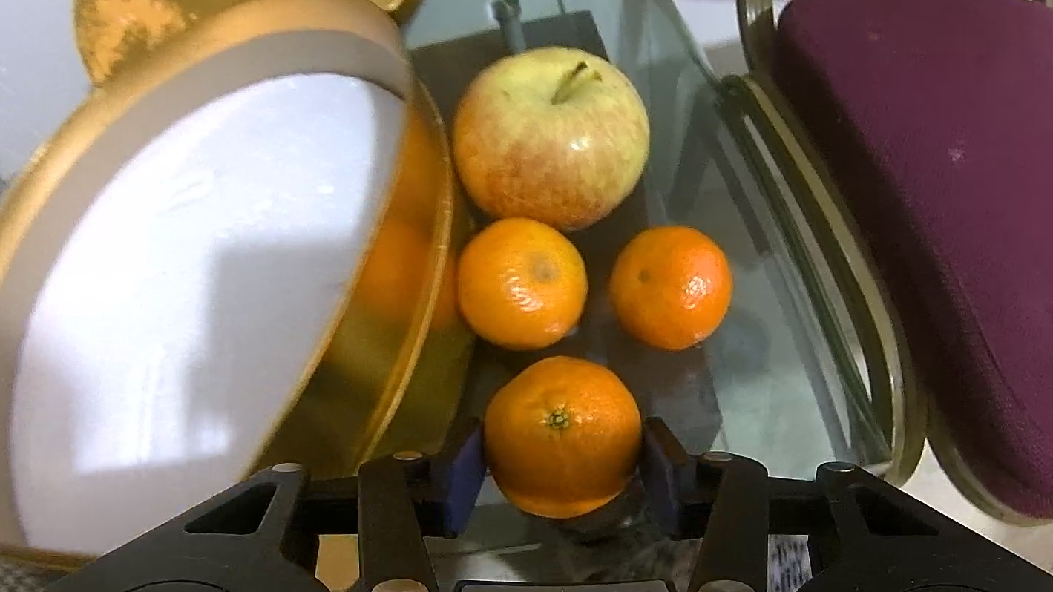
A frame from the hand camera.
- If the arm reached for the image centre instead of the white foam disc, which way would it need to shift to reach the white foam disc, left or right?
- Left
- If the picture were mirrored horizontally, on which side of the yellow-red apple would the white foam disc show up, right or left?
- Right
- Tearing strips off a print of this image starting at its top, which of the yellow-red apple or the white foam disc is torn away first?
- The yellow-red apple
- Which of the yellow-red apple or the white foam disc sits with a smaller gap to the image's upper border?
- The yellow-red apple
